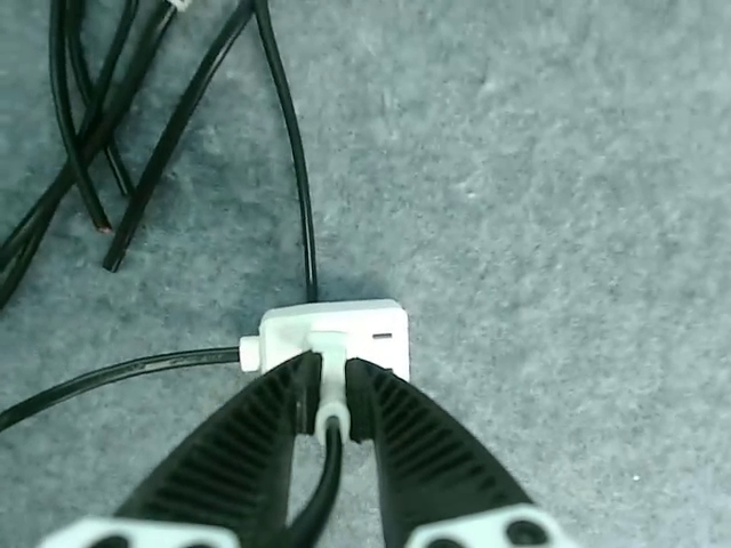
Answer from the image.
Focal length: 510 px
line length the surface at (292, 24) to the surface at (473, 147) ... 75mm
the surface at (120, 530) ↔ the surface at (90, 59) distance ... 165mm
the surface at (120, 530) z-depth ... 72mm
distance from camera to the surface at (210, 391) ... 191mm
